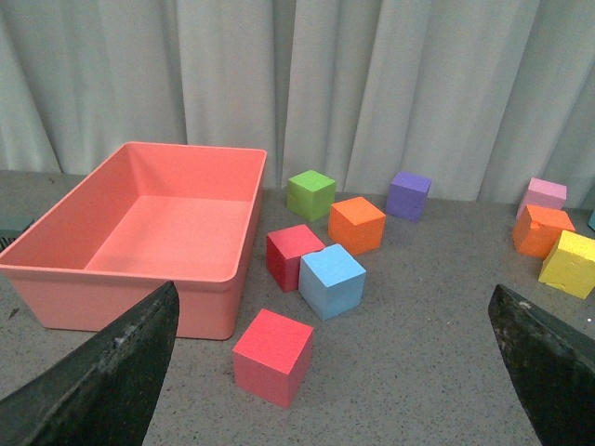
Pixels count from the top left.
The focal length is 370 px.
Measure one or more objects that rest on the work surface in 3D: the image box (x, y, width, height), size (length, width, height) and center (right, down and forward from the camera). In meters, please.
1. pinkish red cube: [232, 308, 81, 100]; [0.062, 0.058, 0.057]; [-0.022, 0.137, 0.362] m
2. light blue cube: [298, 244, 68, 77]; [0.059, 0.058, 0.062]; [0.040, 0.078, 0.458] m

